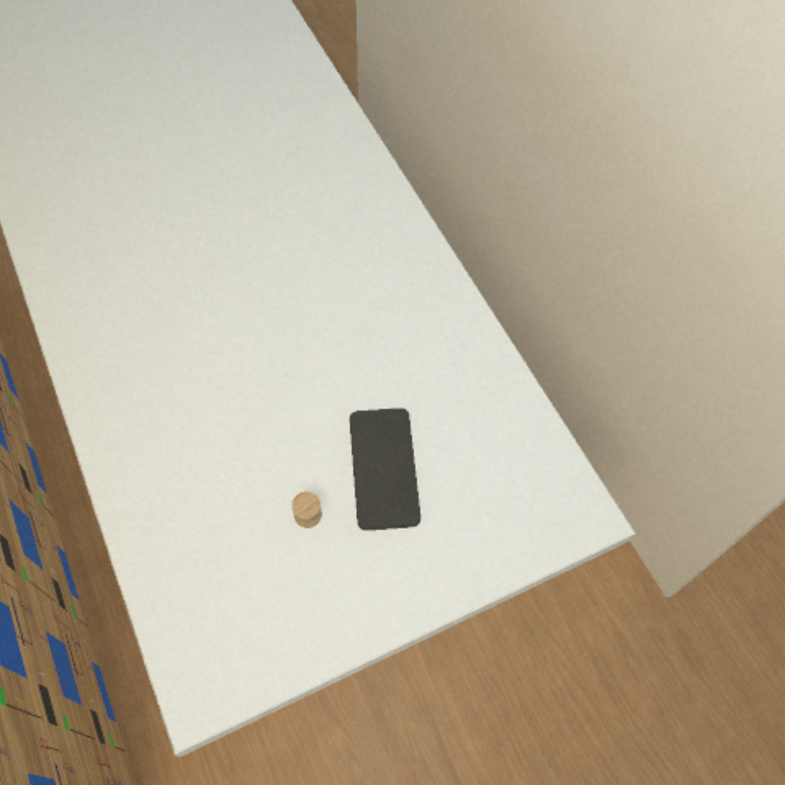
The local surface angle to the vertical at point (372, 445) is 90°.
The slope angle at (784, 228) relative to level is 90°.
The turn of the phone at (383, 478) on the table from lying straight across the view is 85°.
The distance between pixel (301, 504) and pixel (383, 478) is 10 centimetres.
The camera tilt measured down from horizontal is 62°.
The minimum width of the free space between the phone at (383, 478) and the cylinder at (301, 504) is 4 centimetres.
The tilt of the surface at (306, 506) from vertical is 89°.
